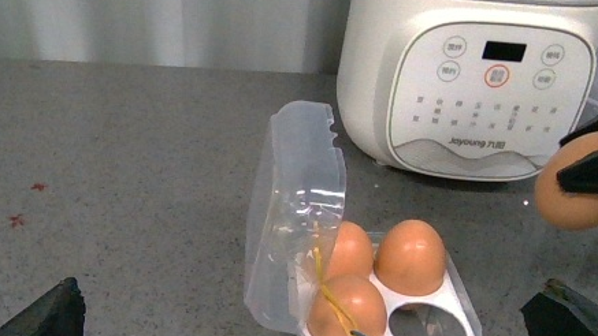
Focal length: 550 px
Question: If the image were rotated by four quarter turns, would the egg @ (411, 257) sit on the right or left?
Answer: right

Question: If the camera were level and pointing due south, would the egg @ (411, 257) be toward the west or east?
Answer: west

